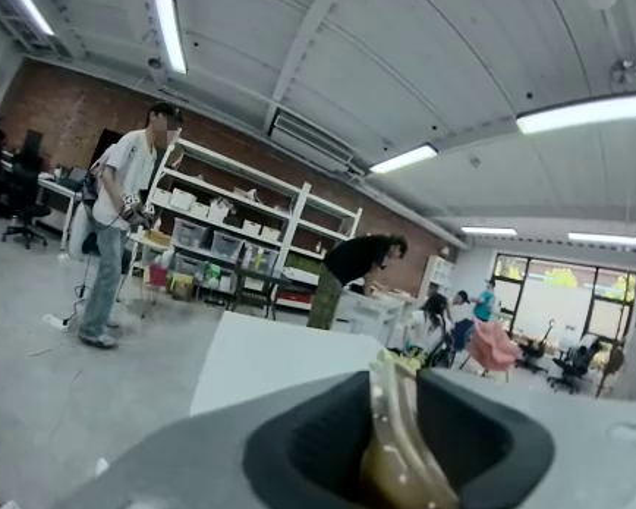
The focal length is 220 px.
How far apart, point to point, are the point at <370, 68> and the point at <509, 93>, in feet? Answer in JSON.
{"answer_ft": 5}
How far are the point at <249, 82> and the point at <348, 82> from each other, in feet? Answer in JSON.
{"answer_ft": 5}
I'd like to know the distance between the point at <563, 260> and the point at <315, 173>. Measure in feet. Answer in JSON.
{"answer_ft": 19}
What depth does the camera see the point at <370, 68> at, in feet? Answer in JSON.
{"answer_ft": 6}
